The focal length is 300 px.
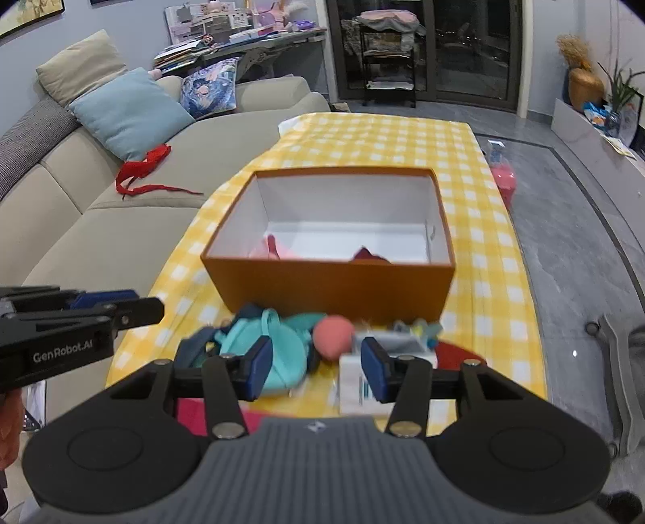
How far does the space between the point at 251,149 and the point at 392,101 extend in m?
1.912

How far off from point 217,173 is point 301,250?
0.437 m

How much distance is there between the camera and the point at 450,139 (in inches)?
29.35

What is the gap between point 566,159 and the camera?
1.412 metres

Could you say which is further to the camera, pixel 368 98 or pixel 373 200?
pixel 368 98

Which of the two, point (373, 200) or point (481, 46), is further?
point (481, 46)

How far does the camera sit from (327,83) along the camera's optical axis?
7.447ft

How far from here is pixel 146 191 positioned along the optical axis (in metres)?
0.749

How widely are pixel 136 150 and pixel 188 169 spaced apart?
341 millimetres

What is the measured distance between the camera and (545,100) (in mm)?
1730

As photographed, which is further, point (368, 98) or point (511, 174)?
point (368, 98)

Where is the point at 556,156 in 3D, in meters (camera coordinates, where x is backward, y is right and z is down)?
(-1.438, 1.577, -0.765)

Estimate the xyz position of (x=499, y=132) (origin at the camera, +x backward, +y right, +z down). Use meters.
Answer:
(-1.711, 1.291, -0.994)

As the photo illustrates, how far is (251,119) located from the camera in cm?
107.0

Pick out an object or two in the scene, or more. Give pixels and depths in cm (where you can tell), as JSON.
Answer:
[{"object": "pink ball", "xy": [333, 337], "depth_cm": 33.2}, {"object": "magenta cloth", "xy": [194, 411], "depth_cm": 21.5}, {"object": "dark red cloth", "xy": [369, 255]}, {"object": "pink cloth", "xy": [265, 250]}, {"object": "teal cloth", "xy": [282, 355], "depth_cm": 33.4}, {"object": "white carton", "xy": [351, 383], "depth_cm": 29.7}]

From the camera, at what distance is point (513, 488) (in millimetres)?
33

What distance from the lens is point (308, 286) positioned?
1.135 ft

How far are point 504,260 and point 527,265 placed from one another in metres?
0.666
